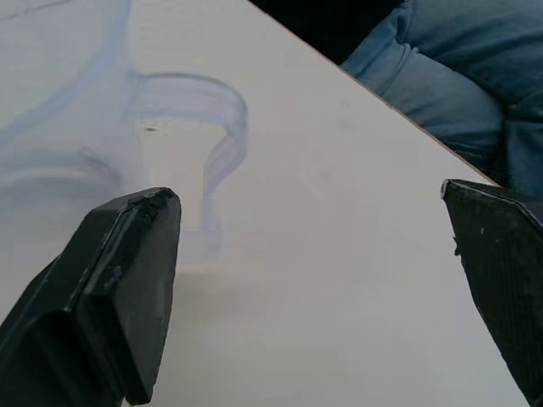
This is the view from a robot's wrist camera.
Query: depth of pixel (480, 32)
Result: approx. 65.4 cm
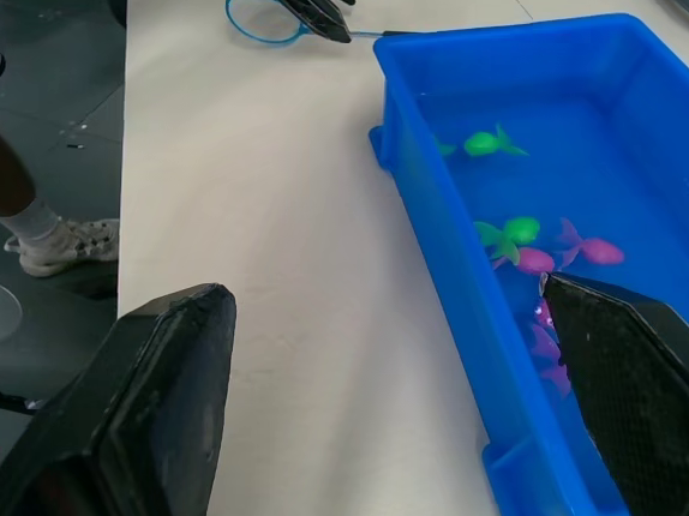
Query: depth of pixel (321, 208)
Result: approx. 32.7 cm
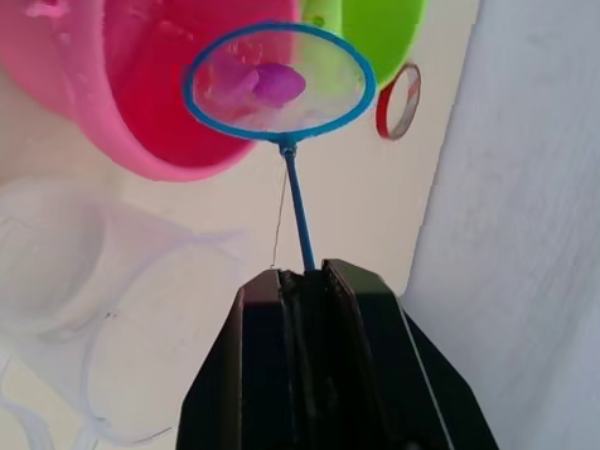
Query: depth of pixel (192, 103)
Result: approx. 18.2 cm
